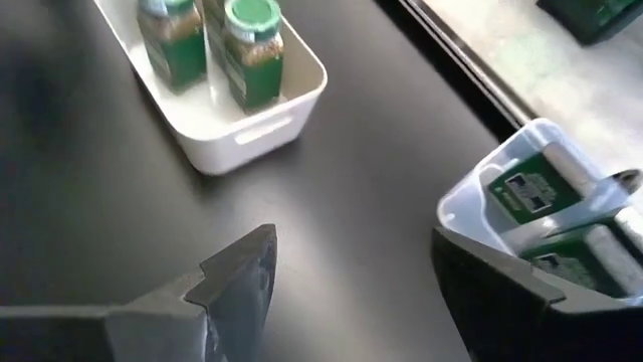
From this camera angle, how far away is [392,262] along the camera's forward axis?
321 millimetres

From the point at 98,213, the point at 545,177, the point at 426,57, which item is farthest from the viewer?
the point at 426,57

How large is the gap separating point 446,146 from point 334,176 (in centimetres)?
15.4

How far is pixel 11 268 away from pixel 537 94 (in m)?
2.179

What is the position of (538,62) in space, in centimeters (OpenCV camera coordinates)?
(127.6, -71.4, 192.4)

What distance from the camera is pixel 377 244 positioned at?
325 millimetres

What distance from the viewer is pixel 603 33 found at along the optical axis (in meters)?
2.013

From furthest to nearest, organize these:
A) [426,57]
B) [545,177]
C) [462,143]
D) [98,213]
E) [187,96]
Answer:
[426,57]
[462,143]
[187,96]
[545,177]
[98,213]

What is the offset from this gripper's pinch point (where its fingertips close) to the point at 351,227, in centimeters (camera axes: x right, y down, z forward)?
(1.6, 2.7, 21.8)

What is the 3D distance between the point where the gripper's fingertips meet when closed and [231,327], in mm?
51

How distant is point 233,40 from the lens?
0.896 ft

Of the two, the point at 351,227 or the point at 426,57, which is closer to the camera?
the point at 351,227

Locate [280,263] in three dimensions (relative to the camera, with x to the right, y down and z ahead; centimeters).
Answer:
(-3.9, 7.4, 29.7)

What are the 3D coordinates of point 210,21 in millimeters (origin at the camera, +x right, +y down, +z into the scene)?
(-111, -157, 315)

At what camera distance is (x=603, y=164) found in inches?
65.18

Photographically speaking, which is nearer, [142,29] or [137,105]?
[142,29]

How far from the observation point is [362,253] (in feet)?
1.043

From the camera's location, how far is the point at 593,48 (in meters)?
2.102

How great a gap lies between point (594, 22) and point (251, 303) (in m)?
2.780

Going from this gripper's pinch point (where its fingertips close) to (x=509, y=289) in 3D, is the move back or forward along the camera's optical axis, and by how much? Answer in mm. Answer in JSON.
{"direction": "back", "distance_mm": 42}

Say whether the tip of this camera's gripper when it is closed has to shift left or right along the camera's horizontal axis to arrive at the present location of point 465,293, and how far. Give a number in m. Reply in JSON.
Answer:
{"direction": "right", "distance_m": 0.026}

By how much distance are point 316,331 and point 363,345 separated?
43mm

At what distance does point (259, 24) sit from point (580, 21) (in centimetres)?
264.4

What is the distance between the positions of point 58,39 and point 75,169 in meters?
0.161

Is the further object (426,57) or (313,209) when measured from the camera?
(426,57)

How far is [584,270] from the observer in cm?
28.0

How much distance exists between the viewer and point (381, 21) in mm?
474
